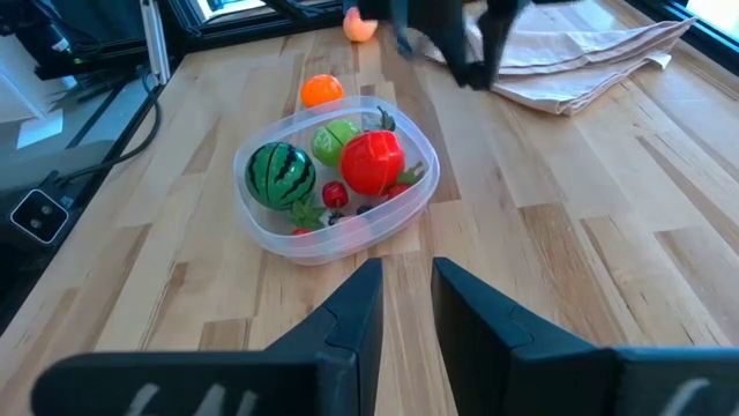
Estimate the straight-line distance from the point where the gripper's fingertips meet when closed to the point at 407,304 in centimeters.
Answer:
16.8

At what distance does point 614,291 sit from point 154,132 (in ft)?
1.76

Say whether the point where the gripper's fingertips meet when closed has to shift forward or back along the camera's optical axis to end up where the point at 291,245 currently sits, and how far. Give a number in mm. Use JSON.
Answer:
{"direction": "forward", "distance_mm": 167}

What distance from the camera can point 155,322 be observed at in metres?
0.29

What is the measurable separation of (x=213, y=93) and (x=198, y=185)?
209mm

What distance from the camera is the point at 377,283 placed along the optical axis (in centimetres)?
8.7

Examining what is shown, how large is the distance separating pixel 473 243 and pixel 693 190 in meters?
0.18

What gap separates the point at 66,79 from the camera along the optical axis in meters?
0.66

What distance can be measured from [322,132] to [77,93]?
21.10 inches

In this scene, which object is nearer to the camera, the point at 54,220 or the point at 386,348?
the point at 386,348

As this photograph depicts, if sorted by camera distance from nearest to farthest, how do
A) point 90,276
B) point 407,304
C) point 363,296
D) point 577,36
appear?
1. point 363,296
2. point 407,304
3. point 90,276
4. point 577,36

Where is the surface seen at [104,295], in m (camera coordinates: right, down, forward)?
(-0.232, 0.072, 0.315)

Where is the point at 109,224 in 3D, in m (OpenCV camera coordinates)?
(-0.272, 0.014, 0.376)

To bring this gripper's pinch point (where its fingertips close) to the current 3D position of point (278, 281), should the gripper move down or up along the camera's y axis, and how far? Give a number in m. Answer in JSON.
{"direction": "down", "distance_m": 0.038}

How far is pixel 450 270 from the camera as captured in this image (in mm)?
95

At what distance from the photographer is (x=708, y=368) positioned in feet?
0.12

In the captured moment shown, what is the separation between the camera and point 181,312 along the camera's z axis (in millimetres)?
292

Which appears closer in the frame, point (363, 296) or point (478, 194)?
point (363, 296)

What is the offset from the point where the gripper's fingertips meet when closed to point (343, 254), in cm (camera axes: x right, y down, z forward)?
(-3.7, 1.6, 18.6)

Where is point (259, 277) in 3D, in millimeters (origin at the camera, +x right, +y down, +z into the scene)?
(-96, 55, 305)

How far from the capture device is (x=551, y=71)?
43.9 cm

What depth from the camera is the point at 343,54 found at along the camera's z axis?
1.853ft

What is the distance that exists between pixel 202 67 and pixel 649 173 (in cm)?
63.0

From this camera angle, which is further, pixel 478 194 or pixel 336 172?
pixel 336 172

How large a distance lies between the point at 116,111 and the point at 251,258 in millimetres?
392

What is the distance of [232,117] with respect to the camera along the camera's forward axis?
48.7 centimetres

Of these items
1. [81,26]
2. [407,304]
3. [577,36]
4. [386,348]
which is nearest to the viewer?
[386,348]
